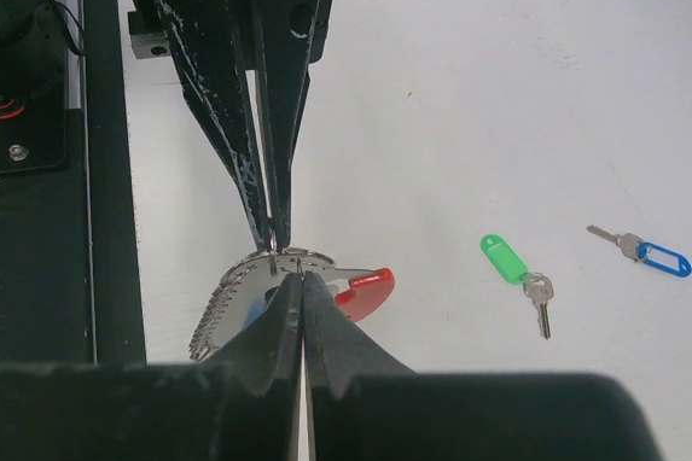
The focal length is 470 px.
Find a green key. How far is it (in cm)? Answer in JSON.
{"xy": [500, 254], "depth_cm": 39.1}
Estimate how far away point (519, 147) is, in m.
0.45
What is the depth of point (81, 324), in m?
0.33
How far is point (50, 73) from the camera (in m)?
0.41
